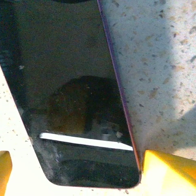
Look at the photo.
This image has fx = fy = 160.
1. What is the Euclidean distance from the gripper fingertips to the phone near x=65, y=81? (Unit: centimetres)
4.5 centimetres
